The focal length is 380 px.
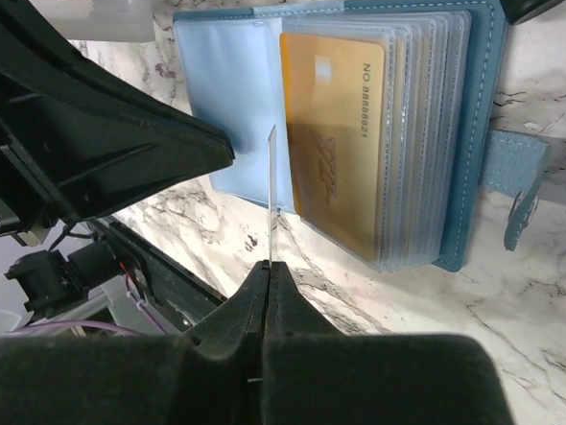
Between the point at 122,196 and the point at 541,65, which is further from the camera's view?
the point at 122,196

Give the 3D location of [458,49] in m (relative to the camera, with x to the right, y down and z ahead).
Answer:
(0.052, -0.049, 0.111)

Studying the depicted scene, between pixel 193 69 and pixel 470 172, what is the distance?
0.454 feet

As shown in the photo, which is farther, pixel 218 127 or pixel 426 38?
pixel 218 127

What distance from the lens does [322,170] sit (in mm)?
158

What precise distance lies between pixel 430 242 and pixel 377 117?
0.058 meters

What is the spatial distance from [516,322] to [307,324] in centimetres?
11.6

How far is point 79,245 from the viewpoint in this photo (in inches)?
24.03

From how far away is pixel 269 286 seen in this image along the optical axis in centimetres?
11.2

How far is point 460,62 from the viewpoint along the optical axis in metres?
0.113

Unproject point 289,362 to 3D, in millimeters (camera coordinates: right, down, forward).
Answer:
(1, 13, 32)

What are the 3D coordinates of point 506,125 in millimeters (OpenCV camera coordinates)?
(73, -29, 122)

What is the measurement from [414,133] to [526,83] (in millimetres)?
35

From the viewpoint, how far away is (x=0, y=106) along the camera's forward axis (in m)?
0.148

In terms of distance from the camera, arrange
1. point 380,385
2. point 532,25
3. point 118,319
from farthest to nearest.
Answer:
point 118,319, point 532,25, point 380,385

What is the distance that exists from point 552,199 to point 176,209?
300 mm

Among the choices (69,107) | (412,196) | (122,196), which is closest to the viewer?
(412,196)

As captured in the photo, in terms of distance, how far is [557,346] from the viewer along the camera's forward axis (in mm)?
143

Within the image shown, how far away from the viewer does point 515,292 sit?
145mm

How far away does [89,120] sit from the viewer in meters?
0.166

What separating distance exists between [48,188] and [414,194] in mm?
159

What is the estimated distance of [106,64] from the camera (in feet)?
1.051

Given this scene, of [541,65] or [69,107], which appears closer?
[541,65]
